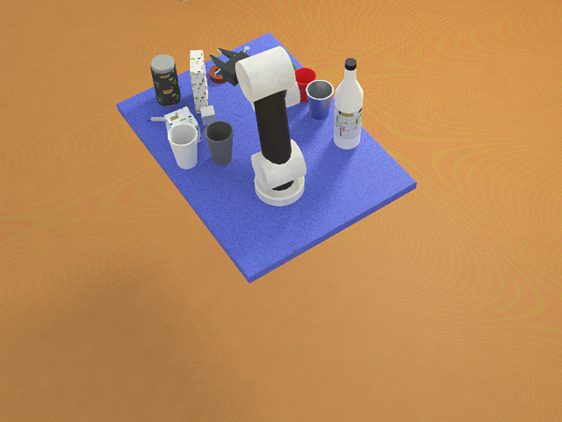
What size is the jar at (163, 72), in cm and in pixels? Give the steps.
Actual span: about 15.6 cm
Endpoints: (160, 54), (170, 105)
Apparent span = sqrt((170 - 160)^2 + (105 - 54)^2) = 52 px
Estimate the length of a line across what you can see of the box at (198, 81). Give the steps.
Actual span: about 16.4 cm
Endpoints: (194, 50), (202, 107)
Apparent span = sqrt((202 - 194)^2 + (107 - 50)^2) = 58 px
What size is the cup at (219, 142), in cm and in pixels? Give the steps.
Actual span: about 12.3 cm
Endpoints: (219, 120), (219, 164)
Apparent span = 164 - 120 = 44 px
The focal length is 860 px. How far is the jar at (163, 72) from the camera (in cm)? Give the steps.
Depth = focal length * actual span / apparent span = 860 * 15.6 / 52 = 258.0 cm
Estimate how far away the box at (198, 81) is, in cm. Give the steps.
Depth = focal length * actual span / apparent span = 860 * 16.4 / 58 = 243.2 cm
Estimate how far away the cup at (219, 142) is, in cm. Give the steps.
Depth = focal length * actual span / apparent span = 860 * 12.3 / 44 = 240.4 cm
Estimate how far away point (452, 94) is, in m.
3.613
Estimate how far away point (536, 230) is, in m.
3.189
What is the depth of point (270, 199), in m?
2.314
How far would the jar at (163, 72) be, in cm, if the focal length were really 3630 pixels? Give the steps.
Depth = focal length * actual span / apparent span = 3630 * 15.6 / 52 = 1089.0 cm
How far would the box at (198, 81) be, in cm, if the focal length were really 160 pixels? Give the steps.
Depth = focal length * actual span / apparent span = 160 * 16.4 / 58 = 45.2 cm
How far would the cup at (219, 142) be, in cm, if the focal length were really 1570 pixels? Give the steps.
Depth = focal length * actual span / apparent span = 1570 * 12.3 / 44 = 438.9 cm
